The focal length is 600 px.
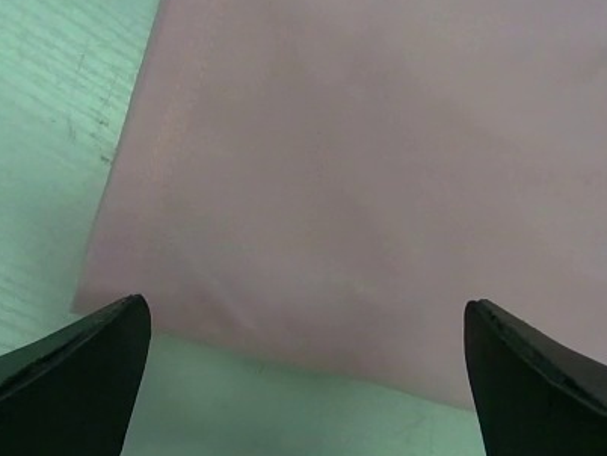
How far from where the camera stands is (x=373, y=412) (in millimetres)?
218

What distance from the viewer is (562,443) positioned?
84 mm

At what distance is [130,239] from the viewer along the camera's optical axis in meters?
0.19

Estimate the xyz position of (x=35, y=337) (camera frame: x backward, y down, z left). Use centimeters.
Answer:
(-18.3, 3.4, 8.2)

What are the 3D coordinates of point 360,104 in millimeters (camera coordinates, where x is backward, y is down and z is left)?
(-210, -43, -20)

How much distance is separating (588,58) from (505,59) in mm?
40

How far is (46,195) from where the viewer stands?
0.18 m

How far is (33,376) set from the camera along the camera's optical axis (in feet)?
0.30

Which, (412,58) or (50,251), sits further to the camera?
(412,58)

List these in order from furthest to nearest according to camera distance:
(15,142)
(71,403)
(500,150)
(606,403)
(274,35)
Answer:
(500,150)
(274,35)
(15,142)
(71,403)
(606,403)

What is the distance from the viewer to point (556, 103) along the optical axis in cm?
23.4

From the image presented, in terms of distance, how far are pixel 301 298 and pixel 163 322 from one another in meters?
0.05

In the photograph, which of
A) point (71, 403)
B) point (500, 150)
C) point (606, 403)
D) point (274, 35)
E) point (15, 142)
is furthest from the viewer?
point (500, 150)

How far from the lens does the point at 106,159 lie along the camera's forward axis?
7.36 inches

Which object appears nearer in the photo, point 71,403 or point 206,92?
point 71,403

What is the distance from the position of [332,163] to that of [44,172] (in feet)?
0.30

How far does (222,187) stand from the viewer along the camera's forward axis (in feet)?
0.65

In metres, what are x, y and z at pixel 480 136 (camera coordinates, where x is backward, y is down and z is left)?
(-0.225, -0.035, -0.068)

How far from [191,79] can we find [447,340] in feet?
0.44

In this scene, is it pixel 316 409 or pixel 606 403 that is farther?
pixel 316 409

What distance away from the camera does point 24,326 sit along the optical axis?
7.18 inches

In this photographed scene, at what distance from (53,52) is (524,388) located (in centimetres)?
16.1

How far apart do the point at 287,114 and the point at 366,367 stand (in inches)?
3.73
